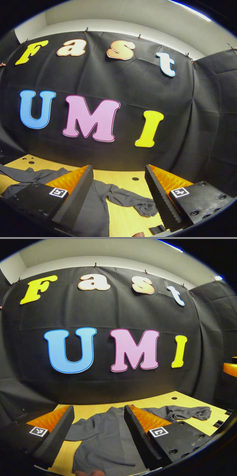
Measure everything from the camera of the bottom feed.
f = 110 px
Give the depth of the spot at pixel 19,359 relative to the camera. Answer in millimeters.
Around 496 millimeters.

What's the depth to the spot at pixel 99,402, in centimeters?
Roughly 74.4 centimeters from the viewpoint.

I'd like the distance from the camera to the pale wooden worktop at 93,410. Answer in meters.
Approximately 0.651 meters.

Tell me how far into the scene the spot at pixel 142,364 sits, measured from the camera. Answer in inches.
Somewhere near 28.2 inches.

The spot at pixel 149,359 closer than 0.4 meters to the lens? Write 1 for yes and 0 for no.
0

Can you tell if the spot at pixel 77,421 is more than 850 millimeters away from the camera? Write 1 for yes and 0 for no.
0

